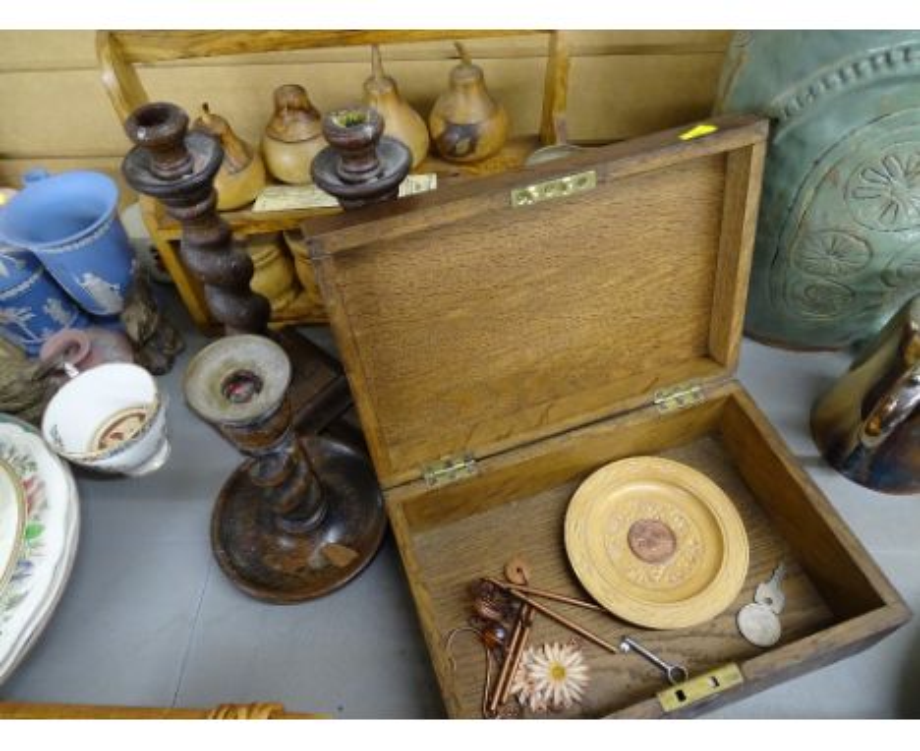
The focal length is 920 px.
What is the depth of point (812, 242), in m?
0.569
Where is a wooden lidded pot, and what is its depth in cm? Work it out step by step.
Pixel: (396, 111)
Endpoints: (372, 46), (423, 158)
Apparent size = √((423 - 372)² + (158 - 46)²) = 123 px
True size ≈ 8.4 cm
Distance from the camera = focal length × true size / apparent size = 920 × 8.4 / 123 = 62.8 cm
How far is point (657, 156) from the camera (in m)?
0.481
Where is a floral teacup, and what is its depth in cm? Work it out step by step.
Pixel: (109, 419)
Endpoints: (48, 405), (166, 435)
Apparent size = √((166 - 48)² + (435 - 405)²) = 122 px
True size ≈ 8.5 cm
Distance from the camera = focal length × true size / apparent size = 920 × 8.5 / 122 = 64.1 cm
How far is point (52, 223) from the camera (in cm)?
67.6
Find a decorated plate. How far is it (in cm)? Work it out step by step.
Pixel: (657, 543)
Endpoints: (575, 494), (738, 592)
Apparent size = √((738 - 575)² + (592 - 494)²) = 190 px
True size ≈ 12.1 cm
Distance from the camera = focal length × true size / apparent size = 920 × 12.1 / 190 = 58.6 cm
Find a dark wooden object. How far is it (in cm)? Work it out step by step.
Pixel: (582, 390)
Endpoints: (441, 189), (777, 679)
Apparent size = √((777 - 441)² + (679 - 189)²) = 594 px
True size ≈ 35.5 cm
Distance from the camera = focal length × true size / apparent size = 920 × 35.5 / 594 = 55.0 cm
